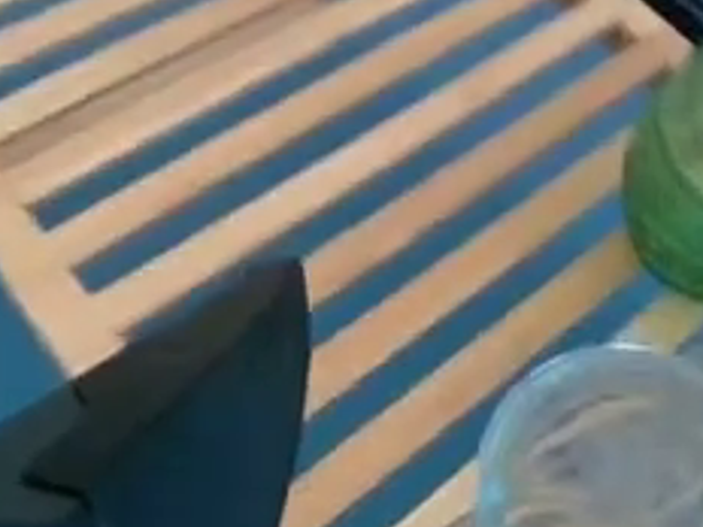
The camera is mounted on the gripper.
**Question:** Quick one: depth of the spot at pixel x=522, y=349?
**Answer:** approximately 302 millimetres

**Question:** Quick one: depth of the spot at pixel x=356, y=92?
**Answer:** approximately 345 millimetres

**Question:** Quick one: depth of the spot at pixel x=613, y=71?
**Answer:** approximately 364 millimetres

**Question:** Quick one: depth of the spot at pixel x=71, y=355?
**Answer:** approximately 292 millimetres

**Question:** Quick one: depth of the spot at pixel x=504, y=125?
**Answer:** approximately 364 millimetres

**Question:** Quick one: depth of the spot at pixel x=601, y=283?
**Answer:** approximately 314 millimetres

